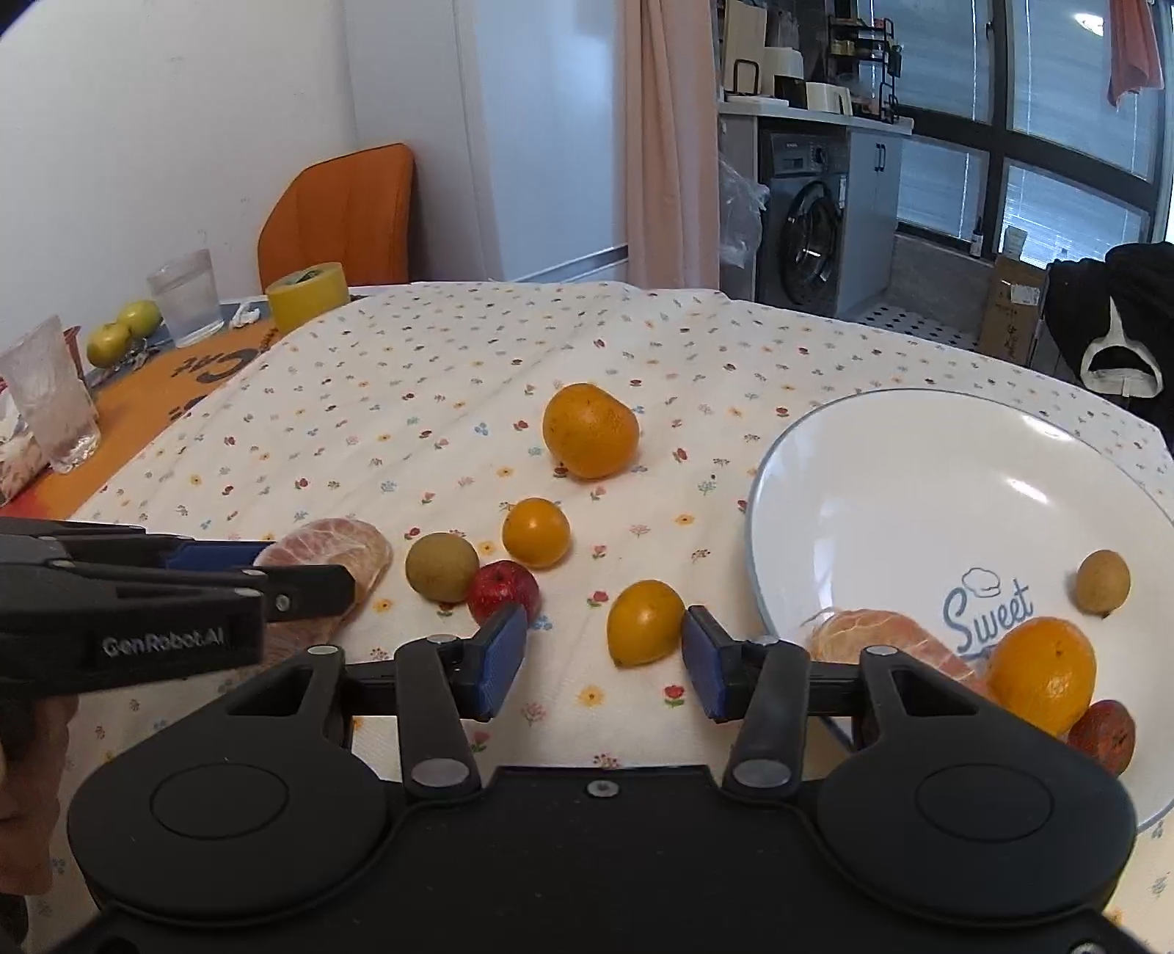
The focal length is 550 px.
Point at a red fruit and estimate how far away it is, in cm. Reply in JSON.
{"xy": [503, 581], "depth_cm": 18.1}
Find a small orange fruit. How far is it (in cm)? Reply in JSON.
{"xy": [536, 531], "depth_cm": 20.1}
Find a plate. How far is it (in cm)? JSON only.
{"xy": [955, 511], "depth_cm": 20.1}
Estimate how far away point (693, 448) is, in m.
0.26
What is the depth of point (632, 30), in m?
0.81
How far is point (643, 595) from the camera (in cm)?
17.1
